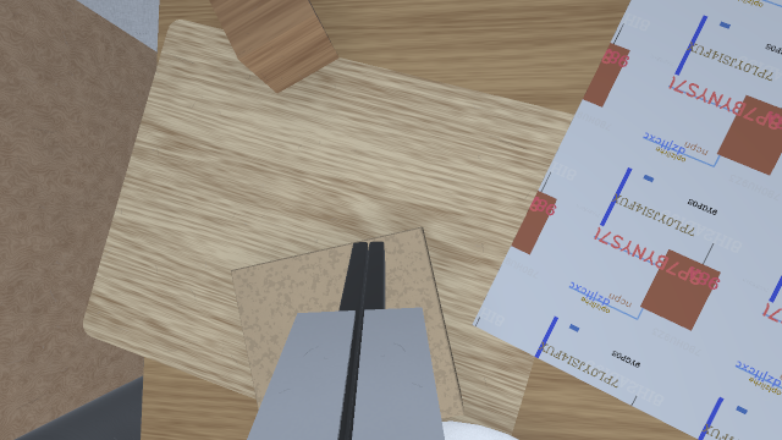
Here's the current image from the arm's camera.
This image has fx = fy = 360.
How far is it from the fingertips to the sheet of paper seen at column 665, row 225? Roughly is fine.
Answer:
about 19 centimeters
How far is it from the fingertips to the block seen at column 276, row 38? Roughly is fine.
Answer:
about 14 centimeters
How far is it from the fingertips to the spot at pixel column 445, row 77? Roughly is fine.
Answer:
about 14 centimeters
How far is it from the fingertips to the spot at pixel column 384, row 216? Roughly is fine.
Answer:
about 9 centimeters
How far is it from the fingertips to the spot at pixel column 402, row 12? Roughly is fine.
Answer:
about 18 centimeters
